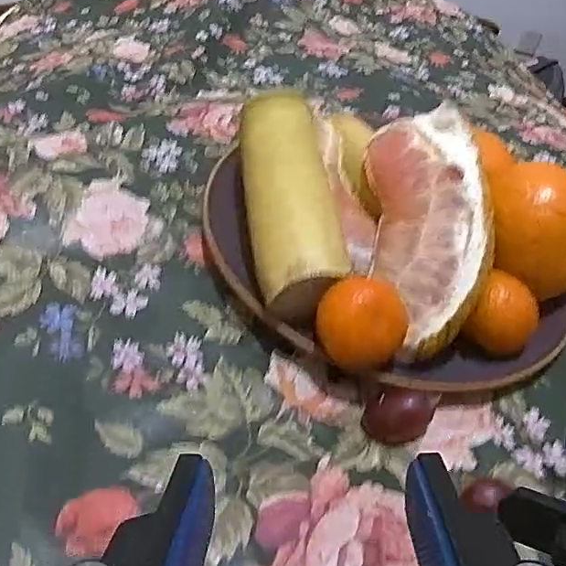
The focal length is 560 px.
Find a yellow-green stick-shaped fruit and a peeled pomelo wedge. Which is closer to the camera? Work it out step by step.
Yellow-green stick-shaped fruit: pixel (299, 255), depth ≈ 20.6 cm
Peeled pomelo wedge: pixel (421, 165), depth ≈ 23.4 cm
Comparison: 20.6 < 23.4
Closer: yellow-green stick-shaped fruit
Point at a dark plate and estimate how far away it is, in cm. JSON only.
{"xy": [461, 370], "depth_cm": 22.6}
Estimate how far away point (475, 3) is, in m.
1.49
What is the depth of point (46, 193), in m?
0.25
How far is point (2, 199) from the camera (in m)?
0.24
